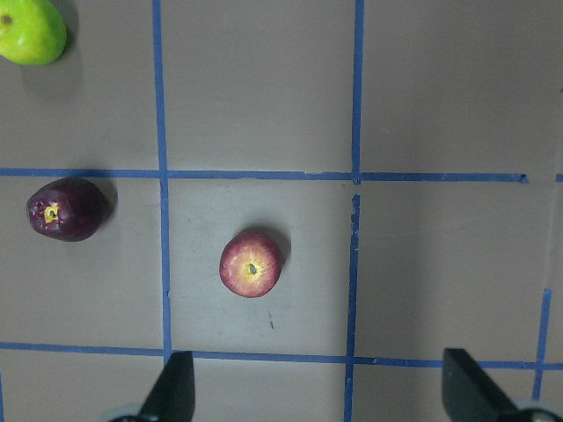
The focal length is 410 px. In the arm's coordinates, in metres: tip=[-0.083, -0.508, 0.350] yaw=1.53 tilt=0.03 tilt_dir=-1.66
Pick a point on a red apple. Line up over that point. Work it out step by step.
Red apple: pixel (251, 264)
Where the gripper would land: (305, 227)
Error right in the image ≈ -0.063 m
Error up in the image ≈ -0.034 m
Image right, in the arm's axes = (cos(yaw), sin(yaw)) = (cos(1.53), sin(1.53)) = (0.041, 0.999)
Image up, in the arm's axes = (-sin(yaw), cos(yaw)) = (-0.999, 0.041)
Move = error right × image right + error up × image up = -0.063 × (0.041, 0.999) + (-0.034) × (-0.999, 0.041) = (0.031, -0.064) m
Goal = tip + move = (-0.083, -0.508) + (0.031, -0.064) = (-0.052, -0.572) m
Distance to move = √(0.031² + (-0.064)²) = 0.071 m
Already lined up (within 0.02 m)? 0.071 ≥ 0.02, so no
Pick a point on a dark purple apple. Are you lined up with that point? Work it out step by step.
Dark purple apple: pixel (66, 208)
Where the gripper would land: (305, 227)
Error right in the image ≈ -0.261 m
Error up in the image ≈ 0.034 m
Image right, in the arm's axes = (cos(yaw), sin(yaw)) = (cos(1.53), sin(1.53)) = (0.041, 0.999)
Image up, in the arm's axes = (-sin(yaw), cos(yaw)) = (-0.999, 0.041)
Move = error right × image right + error up × image up = -0.261 × (0.041, 0.999) + 0.034 × (-0.999, 0.041) = (-0.045, -0.259) m
Goal = tip + move = (-0.083, -0.508) + (-0.045, -0.259) = (-0.128, -0.767) m
Distance to move = √((-0.045)² + (-0.259)²) = 0.263 m
Lined up (within 0.02 m)? 0.263 ≥ 0.02, so no
